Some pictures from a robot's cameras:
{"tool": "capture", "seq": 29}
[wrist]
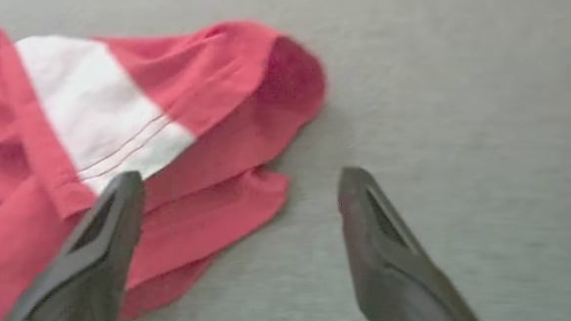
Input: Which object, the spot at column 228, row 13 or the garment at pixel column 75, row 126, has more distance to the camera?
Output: Out of the spot at column 228, row 13 and the garment at pixel column 75, row 126, the one further from the camera is the spot at column 228, row 13.
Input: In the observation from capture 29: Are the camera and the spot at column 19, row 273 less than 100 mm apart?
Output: nope
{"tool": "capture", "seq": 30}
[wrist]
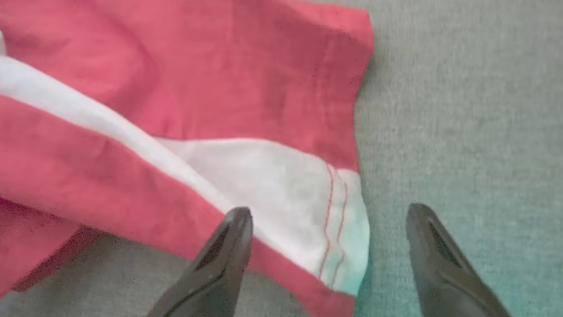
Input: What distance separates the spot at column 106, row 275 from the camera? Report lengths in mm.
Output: The range from the camera to the spot at column 106, row 275 is 157 mm.
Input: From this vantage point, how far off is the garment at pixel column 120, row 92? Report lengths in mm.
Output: In camera coordinates, the garment at pixel column 120, row 92 has a depth of 148 mm.
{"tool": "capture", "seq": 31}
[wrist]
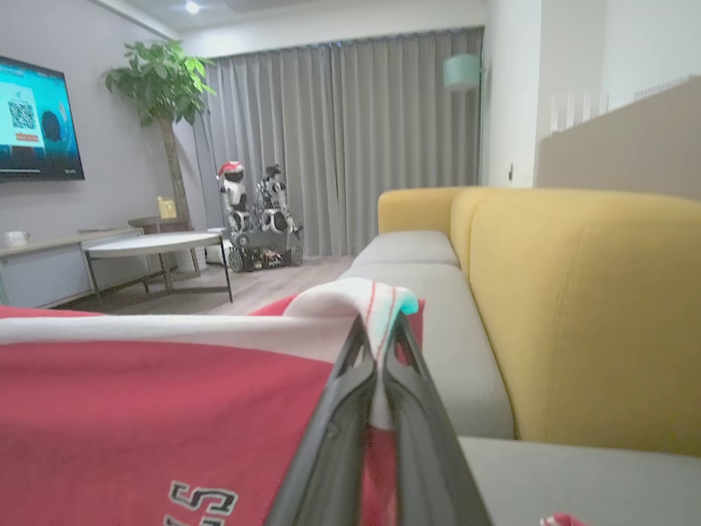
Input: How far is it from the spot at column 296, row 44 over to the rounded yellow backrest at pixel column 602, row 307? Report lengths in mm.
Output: The direct distance between the spot at column 296, row 44 and the rounded yellow backrest at pixel column 602, row 307 works out to 4013 mm.
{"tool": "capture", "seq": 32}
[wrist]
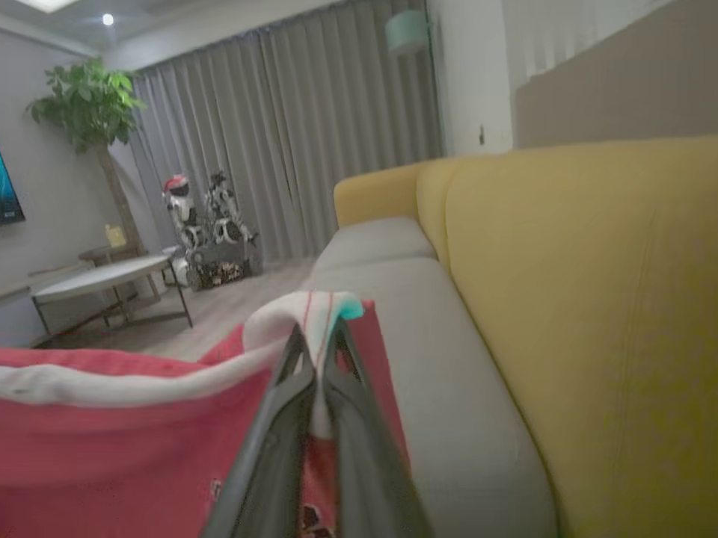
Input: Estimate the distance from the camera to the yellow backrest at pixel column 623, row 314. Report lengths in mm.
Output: From the viewpoint of this photo, the yellow backrest at pixel column 623, row 314 is 366 mm away.
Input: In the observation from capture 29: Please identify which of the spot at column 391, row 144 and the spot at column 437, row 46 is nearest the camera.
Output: Of the spot at column 391, row 144 and the spot at column 437, row 46, nearest the camera position is the spot at column 391, row 144.
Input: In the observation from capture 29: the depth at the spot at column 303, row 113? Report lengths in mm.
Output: The camera depth at the spot at column 303, row 113 is 237 mm.
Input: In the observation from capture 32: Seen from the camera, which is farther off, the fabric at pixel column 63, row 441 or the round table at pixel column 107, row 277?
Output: Between the fabric at pixel column 63, row 441 and the round table at pixel column 107, row 277, the object deeper in the scene is the round table.
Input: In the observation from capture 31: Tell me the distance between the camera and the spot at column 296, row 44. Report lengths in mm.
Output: The camera is separated from the spot at column 296, row 44 by 3719 mm.
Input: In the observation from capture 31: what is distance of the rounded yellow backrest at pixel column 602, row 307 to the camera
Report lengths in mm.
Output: The distance from the camera to the rounded yellow backrest at pixel column 602, row 307 is 481 mm.
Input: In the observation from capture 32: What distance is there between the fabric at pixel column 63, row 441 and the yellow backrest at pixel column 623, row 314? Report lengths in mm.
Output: distance from the fabric at pixel column 63, row 441 to the yellow backrest at pixel column 623, row 314 is roughly 440 mm
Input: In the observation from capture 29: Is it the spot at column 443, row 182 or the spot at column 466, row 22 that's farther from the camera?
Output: Ranking the spot at column 443, row 182 and the spot at column 466, row 22 by depth, the farther comes out as the spot at column 466, row 22.
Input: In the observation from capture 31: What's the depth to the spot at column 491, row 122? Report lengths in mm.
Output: The spot at column 491, row 122 is at a depth of 2913 mm.
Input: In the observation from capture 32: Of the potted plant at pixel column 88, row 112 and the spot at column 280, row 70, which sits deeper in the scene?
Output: Given the potted plant at pixel column 88, row 112 and the spot at column 280, row 70, the farther one from the lens is the spot at column 280, row 70.
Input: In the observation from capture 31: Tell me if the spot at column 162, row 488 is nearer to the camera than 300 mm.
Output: yep
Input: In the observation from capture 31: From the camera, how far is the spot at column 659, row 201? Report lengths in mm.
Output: The estimated depth of the spot at column 659, row 201 from the camera is 494 mm.
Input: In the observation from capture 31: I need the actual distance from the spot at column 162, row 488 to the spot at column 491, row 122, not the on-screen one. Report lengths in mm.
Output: The direct distance between the spot at column 162, row 488 and the spot at column 491, row 122 works out to 3273 mm.
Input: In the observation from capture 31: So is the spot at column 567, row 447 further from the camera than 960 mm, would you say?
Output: nope
